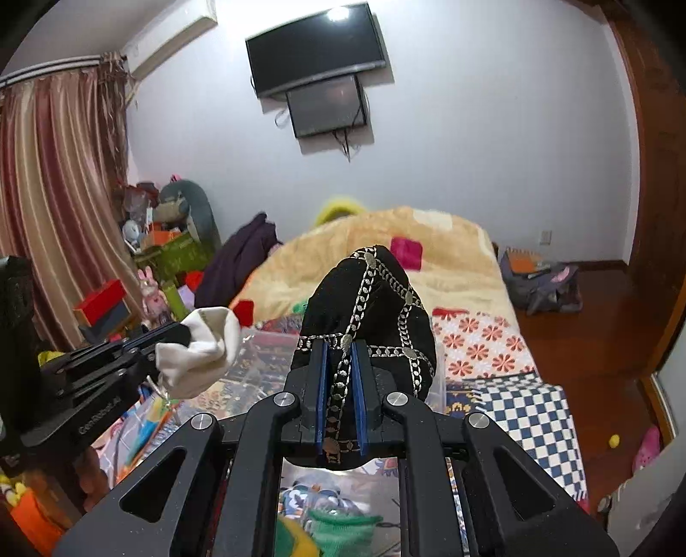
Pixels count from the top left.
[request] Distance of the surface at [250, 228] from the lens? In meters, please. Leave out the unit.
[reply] 0.981
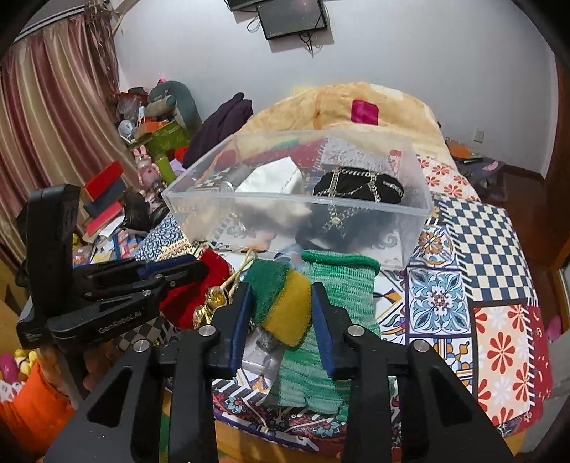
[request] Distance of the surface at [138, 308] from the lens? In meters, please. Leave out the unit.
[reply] 0.112
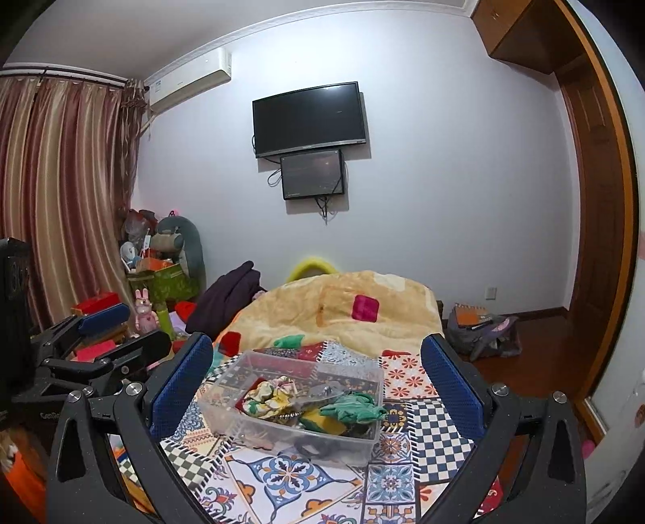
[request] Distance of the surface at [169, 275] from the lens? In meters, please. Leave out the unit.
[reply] 1.562
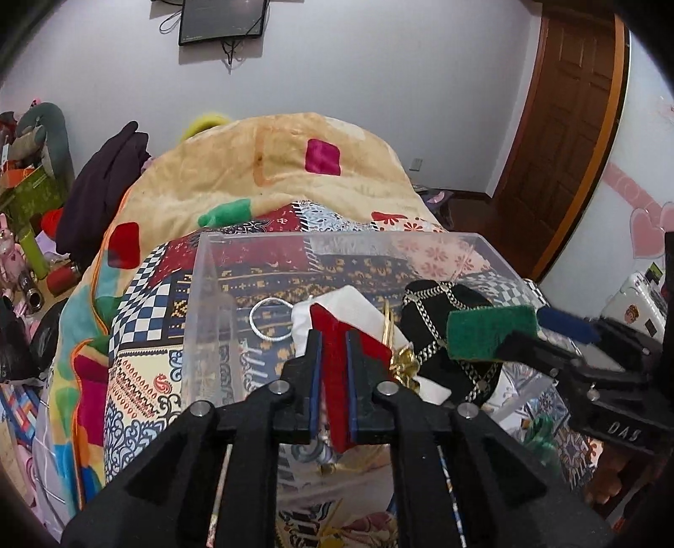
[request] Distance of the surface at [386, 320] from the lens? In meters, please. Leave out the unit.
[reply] 0.169
